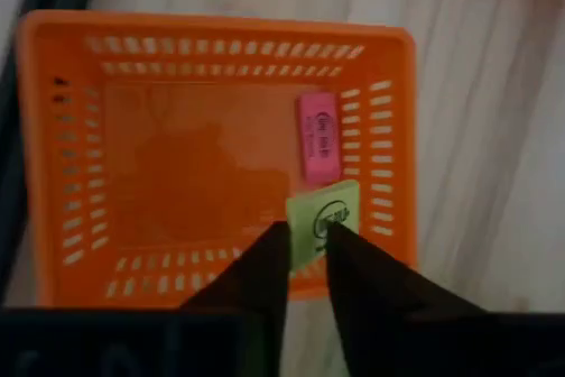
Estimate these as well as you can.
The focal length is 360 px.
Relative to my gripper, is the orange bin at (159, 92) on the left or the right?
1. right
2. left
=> 2.
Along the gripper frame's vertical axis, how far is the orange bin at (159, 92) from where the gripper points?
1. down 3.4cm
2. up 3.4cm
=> 2.
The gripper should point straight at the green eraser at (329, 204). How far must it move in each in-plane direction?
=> Right 0.5cm, up 0.8cm.
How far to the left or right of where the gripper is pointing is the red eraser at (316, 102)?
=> Right 0.9cm.
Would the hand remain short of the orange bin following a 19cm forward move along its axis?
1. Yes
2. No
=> 2.
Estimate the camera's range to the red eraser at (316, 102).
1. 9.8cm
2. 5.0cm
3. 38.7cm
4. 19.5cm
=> 4.
